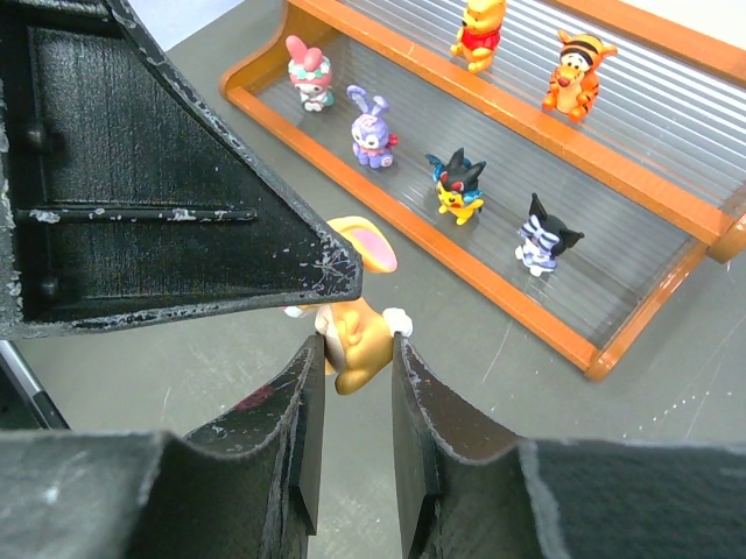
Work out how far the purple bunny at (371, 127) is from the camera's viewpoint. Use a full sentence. Relative to the camera, the purple bunny at (371, 127) sits at a depth of 41.5 centimeters.
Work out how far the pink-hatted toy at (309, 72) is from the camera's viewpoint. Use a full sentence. Relative to the camera, the pink-hatted toy at (309, 72) sits at a depth of 45.8 centimeters.
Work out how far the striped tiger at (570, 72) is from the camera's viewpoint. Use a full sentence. Relative to the camera, the striped tiger at (570, 72) sits at a depth of 25.9 centimeters.
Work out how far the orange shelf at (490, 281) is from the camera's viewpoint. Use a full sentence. Relative to the camera, the orange shelf at (490, 281) sits at a depth of 38.7 centimeters.
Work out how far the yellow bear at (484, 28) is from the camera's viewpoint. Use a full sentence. Relative to the camera, the yellow bear at (484, 28) sits at a depth of 28.7 centimeters.
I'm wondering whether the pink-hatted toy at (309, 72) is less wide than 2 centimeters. No
